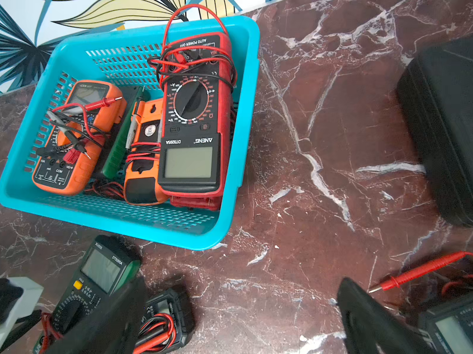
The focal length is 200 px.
[INFO] fingertips to the teal basket at pixel (x=105, y=57) along approach axis: 31.9 cm.
[INFO] side shift to align with the red multimeter at pixel (x=198, y=74): Left: 4.8 cm.
[INFO] the teal basket at pixel (x=105, y=57) sideways distance from gripper: Left: 22.6 cm.
[INFO] sideways alignment to the orange multimeter at pixel (x=143, y=189): Left: 14.0 cm.
[INFO] the teal basket at pixel (x=105, y=57) up/down from approach axis (gripper frame): Up: 10.4 cm.
[INFO] the red multimeter at pixel (x=198, y=74) up/down from approach axis (gripper frame): Up: 8.2 cm.
[INFO] gripper advance needed to reach the red multimeter at pixel (x=198, y=74): 19.4 cm.
